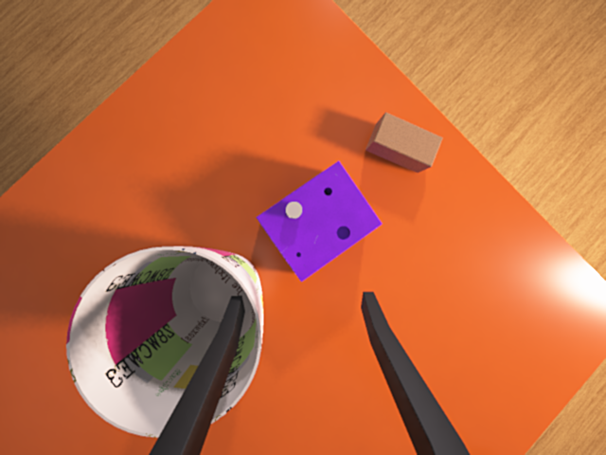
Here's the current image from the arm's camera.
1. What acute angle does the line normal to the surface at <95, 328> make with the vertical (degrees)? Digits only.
87
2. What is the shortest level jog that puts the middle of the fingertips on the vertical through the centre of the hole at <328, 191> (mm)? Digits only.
77
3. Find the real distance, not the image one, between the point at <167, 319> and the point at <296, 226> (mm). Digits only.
128
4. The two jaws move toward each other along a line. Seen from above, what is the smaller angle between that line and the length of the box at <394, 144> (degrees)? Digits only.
24
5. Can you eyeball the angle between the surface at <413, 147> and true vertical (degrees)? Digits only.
90
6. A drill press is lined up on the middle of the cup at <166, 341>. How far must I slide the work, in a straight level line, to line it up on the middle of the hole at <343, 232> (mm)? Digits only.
121
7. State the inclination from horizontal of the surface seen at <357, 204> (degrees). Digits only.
0
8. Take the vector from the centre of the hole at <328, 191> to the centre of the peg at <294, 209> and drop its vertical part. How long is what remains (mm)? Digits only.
34
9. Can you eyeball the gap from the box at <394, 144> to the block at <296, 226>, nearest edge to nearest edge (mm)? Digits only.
43
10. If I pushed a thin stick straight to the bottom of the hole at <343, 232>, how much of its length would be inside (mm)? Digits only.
5
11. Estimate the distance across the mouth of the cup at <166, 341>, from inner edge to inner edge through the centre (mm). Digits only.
91
